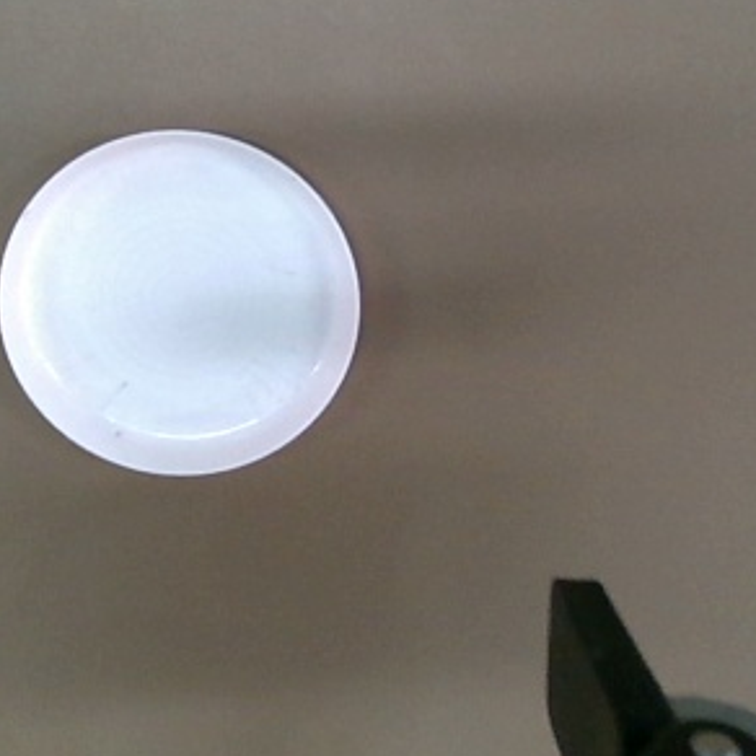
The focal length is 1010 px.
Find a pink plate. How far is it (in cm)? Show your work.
Location: (177, 304)
Edges: (179, 130), (179, 475)
Span in pixels = 475 − 130 = 345 px
Physical span ≈ 18.6 cm
Distance = focal length × physical span ÷ span in pixels = 1010 × 18.6 ÷ 345 = 54.5 cm
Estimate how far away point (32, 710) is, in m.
0.580
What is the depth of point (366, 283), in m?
0.535
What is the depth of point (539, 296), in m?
0.539
